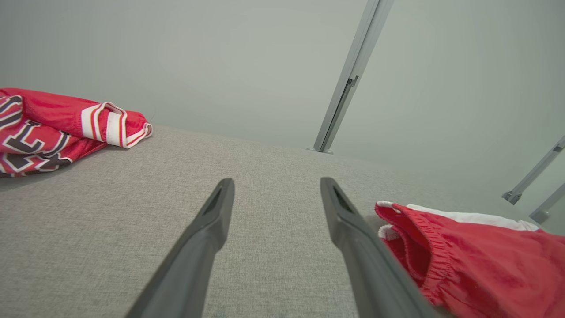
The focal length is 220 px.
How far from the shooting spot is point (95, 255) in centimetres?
16.9

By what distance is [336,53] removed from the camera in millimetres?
612

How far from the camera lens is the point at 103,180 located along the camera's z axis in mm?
237

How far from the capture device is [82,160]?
258mm

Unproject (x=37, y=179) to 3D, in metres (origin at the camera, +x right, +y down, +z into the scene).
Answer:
(-0.258, 0.027, 0.217)

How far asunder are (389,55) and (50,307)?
0.79 m

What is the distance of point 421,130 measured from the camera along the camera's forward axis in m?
0.78

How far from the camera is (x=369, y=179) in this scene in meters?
0.39

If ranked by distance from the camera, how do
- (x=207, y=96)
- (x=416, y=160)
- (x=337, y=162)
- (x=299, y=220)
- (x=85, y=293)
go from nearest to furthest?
(x=85, y=293) → (x=299, y=220) → (x=337, y=162) → (x=207, y=96) → (x=416, y=160)

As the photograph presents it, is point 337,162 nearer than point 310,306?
No

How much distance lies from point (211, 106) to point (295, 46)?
0.969 feet

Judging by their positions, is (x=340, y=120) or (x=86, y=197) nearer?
(x=86, y=197)

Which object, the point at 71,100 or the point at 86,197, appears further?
the point at 71,100

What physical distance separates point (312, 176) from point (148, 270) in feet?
0.80

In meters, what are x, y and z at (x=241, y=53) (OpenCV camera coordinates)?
(-0.109, -0.270, 0.587)

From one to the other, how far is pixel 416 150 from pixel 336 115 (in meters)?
0.36

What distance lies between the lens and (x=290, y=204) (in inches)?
10.76

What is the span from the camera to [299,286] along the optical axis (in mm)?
188

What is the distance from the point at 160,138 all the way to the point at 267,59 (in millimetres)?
378

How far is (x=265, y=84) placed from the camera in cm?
63.7

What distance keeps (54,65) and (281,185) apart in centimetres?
71.0

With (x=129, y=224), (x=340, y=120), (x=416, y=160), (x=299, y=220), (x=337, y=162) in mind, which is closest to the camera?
(x=129, y=224)

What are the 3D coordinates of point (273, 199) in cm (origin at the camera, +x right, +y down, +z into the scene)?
(-1.0, 5.8, 27.3)
